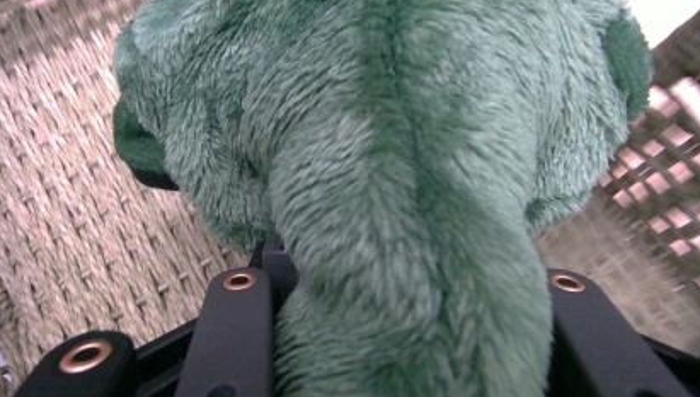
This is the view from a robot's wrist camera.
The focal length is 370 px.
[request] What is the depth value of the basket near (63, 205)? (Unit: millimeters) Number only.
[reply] 178
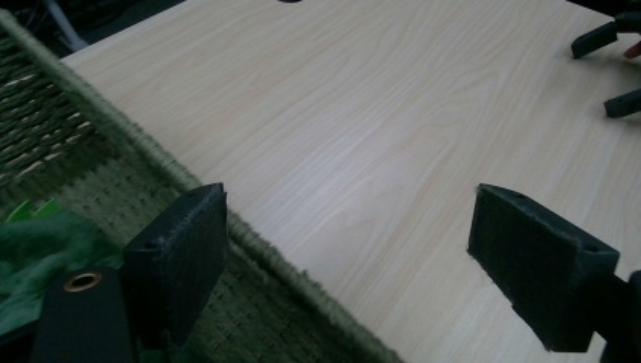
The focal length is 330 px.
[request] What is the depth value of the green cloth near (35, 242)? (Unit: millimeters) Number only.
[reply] 199
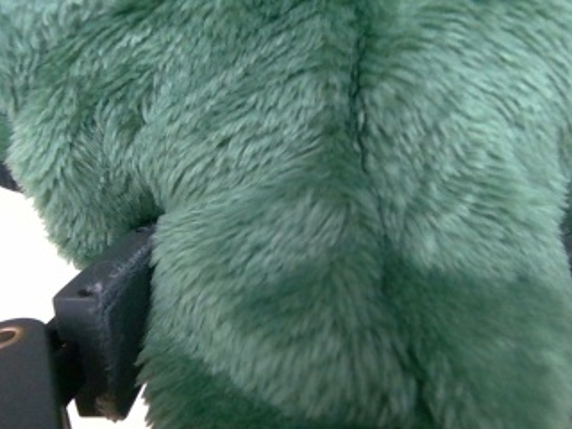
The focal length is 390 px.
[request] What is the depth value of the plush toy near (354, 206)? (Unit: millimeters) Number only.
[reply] 64
